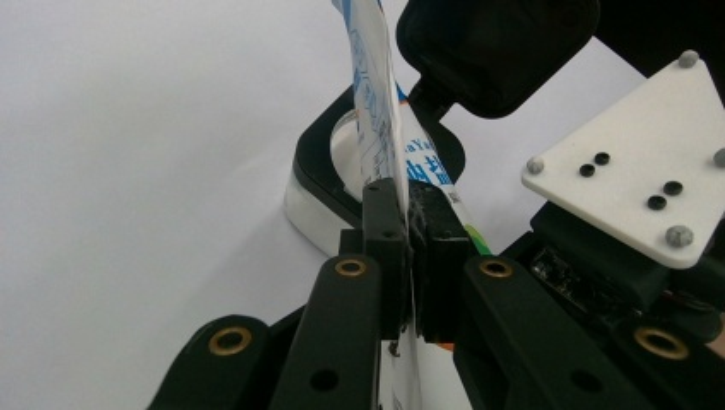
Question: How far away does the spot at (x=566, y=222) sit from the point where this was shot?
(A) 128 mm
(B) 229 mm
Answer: (A)

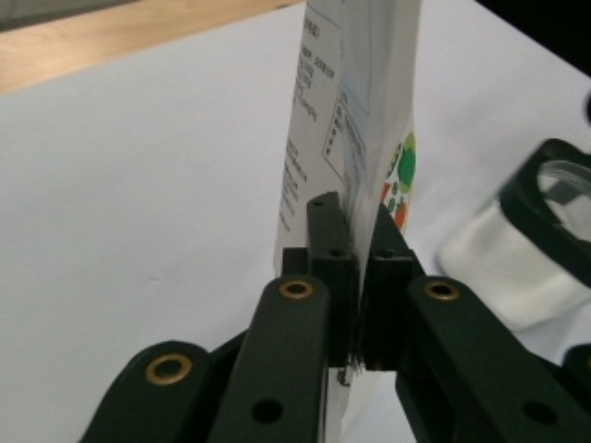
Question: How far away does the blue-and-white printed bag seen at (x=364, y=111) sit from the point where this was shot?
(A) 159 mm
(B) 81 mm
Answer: (B)

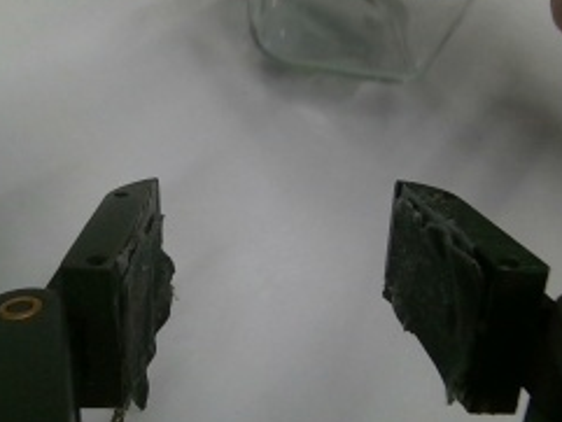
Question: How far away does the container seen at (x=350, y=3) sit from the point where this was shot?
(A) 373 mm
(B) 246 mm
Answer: (B)

